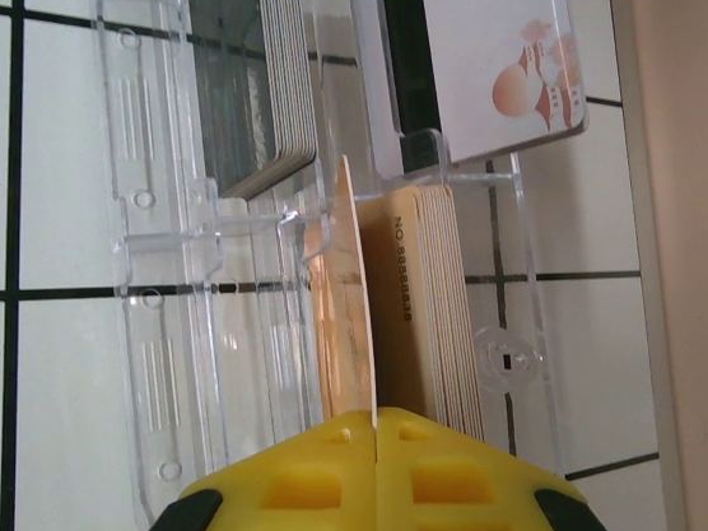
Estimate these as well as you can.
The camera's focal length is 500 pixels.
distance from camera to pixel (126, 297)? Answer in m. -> 0.181
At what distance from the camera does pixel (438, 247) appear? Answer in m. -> 0.116
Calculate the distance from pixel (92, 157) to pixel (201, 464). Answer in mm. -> 118
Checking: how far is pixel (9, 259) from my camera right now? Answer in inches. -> 6.7
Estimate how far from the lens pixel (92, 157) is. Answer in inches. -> 7.2
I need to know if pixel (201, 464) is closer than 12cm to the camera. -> no
